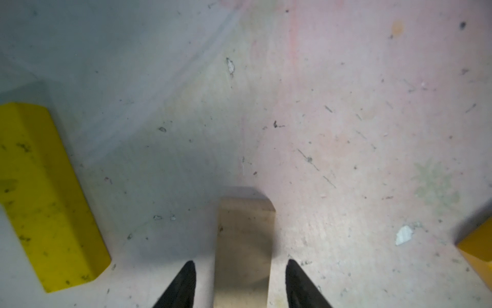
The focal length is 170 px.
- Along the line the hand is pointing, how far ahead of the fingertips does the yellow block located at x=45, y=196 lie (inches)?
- 0.2 in
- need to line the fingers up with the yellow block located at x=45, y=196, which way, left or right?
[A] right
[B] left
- B
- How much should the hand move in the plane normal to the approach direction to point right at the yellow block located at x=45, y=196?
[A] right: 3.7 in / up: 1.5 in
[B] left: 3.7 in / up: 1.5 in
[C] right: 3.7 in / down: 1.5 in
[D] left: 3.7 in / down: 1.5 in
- B
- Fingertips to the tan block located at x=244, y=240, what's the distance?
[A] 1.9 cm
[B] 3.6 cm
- A
